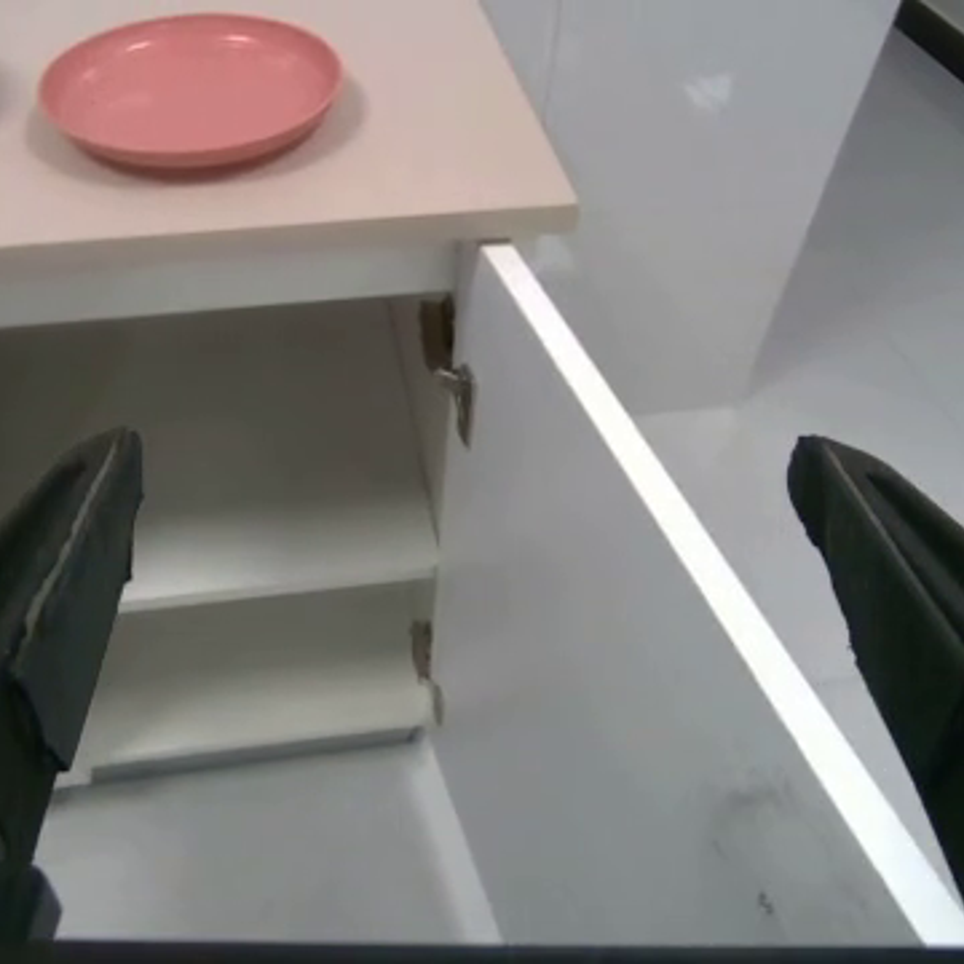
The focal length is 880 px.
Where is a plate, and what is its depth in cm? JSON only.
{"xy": [191, 87], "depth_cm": 52.9}
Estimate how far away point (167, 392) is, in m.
0.881
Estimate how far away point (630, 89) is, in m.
1.115
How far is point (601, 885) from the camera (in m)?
0.522
